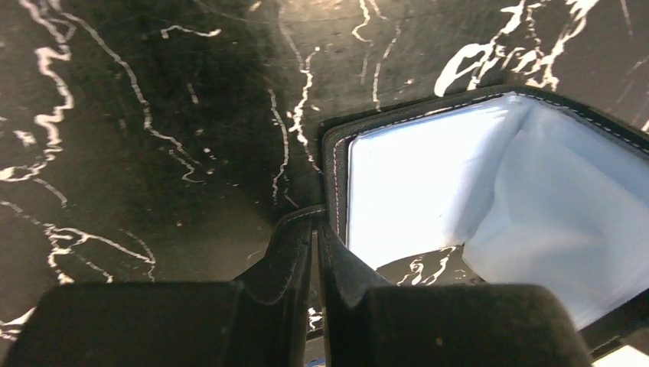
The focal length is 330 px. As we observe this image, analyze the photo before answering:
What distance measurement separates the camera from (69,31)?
7.2cm

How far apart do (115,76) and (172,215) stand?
0.056 meters

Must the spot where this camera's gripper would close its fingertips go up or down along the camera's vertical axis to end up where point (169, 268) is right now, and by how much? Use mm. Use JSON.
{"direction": "down", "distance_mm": 18}

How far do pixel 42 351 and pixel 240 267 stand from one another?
0.134m

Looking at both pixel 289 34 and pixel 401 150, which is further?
pixel 401 150

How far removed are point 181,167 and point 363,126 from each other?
0.203 ft

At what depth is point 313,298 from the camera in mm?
215

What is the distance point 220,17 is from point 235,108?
0.084ft

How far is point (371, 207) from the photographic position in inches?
5.57

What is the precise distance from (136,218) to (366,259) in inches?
4.21

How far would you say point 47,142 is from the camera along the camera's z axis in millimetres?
88

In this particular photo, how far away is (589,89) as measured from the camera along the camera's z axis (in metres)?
0.141

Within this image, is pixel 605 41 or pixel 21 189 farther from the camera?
pixel 605 41

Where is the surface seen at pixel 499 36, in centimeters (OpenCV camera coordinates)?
(5.9, -4.9, 10.7)

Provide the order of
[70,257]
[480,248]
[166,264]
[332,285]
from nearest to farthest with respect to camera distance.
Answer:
[332,285], [70,257], [166,264], [480,248]

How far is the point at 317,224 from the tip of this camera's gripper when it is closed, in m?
0.012

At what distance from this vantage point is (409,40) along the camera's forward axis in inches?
3.87

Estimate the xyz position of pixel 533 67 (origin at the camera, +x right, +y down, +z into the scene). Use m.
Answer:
(0.080, -0.044, 0.122)

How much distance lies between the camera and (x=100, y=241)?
121 mm

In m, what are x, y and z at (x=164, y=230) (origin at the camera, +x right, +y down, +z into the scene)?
(-0.059, 0.017, 0.126)

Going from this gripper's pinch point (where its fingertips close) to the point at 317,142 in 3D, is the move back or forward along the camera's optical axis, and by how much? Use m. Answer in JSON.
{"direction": "back", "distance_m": 0.032}

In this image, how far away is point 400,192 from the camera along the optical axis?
0.457ft

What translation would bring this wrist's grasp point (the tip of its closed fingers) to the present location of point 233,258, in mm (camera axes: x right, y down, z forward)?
(-37, 15, 4)

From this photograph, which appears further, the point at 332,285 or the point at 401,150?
the point at 401,150

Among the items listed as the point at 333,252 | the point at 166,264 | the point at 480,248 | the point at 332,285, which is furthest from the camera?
the point at 480,248

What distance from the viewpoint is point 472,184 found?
0.149 metres

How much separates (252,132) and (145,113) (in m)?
0.031
